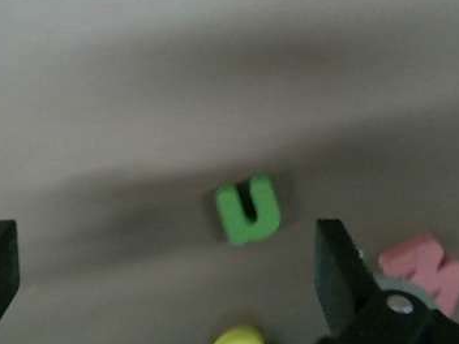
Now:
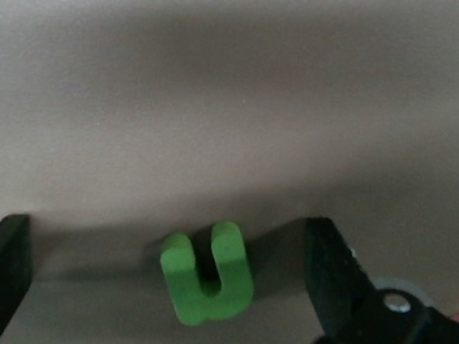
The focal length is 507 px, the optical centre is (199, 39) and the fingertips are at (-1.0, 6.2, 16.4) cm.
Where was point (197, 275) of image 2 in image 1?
[241, 210]
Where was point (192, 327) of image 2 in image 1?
[238, 247]
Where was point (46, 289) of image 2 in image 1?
[127, 225]
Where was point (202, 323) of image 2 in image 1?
[245, 244]
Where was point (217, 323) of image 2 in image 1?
[256, 243]
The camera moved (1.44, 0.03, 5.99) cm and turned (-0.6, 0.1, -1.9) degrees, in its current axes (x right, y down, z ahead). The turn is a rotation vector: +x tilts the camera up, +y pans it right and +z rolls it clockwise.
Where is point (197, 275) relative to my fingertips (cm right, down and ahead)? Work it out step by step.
Same point in image 1: (241, 210)
Lens distortion: small
Without the rotation = (241, 210) rotated by (0.6, -0.1, 1.9) degrees = (234, 205)
Parallax in y = 205 - 275 = -70 px
Pixels from centre = 205 - 39 = 166 px
Depth = (focal length * move down - pixels from centre * move ahead) / parallax = (507 * 0.03 - 166 * 5.99) / (-70) = (15.21 - 994.34) / (-70) = -979.13 / (-70) = 14.0 cm
Right of the camera = (x - centre x) * depth / focal length = (197 - 199) * 14.0 / 507 = -0.1 cm
Down from the camera = (y - centre y) * depth / focal length = (275 - 39) * 14.0 / 507 = 6.5 cm
From the fingertips = (right, down, depth) - fingertips = (-0.1, 6.5, 14.0) - (-1.0, 6.2, 16.4) = (0.9, 0.3, -2.4) cm
If I closed now, would that point be between the fingertips? yes
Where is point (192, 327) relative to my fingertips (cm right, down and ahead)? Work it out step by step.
Same point in image 1: (238, 247)
Lens distortion: small
Without the rotation = (238, 247) rotated by (0.6, -0.1, 1.9) degrees = (230, 242)
Parallax in y = 242 - 327 = -85 px
Pixels from centre = 242 - 39 = 203 px
Depth = (focal length * move down - pixels from centre * move ahead) / parallax = (507 * 0.03 - 203 * 5.99) / (-85) = (15.21 - 1215.97) / (-85) = -1200.76 / (-85) = 14.1 cm
Right of the camera = (x - centre x) * depth / focal length = (192 - 199) * 14.1 / 507 = -0.2 cm
Down from the camera = (y - centre y) * depth / focal length = (327 - 39) * 14.1 / 507 = 8.0 cm
From the fingertips = (right, down, depth) - fingertips = (-0.2, 8.0, 14.1) - (-1.0, 6.2, 16.4) = (0.8, 1.8, -2.3) cm
If I closed now, would that point be between the fingertips? maybe
